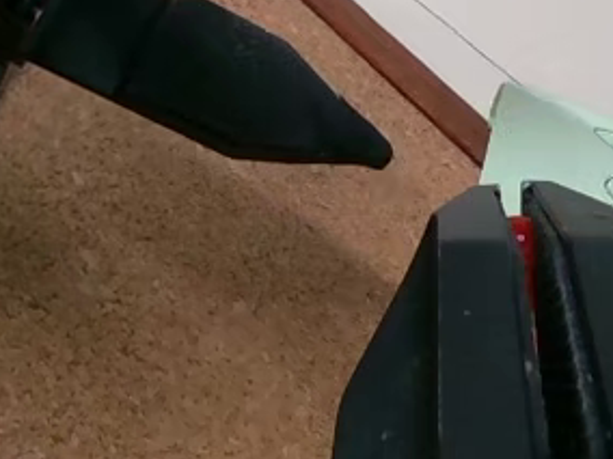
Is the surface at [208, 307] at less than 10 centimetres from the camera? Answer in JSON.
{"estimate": false}
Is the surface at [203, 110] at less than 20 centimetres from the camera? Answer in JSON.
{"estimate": true}
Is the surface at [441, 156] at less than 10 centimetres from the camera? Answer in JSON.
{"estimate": false}
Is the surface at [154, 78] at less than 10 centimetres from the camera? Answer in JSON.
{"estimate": false}
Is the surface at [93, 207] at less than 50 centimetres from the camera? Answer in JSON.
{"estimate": true}
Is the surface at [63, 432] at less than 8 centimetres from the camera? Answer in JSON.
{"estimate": false}
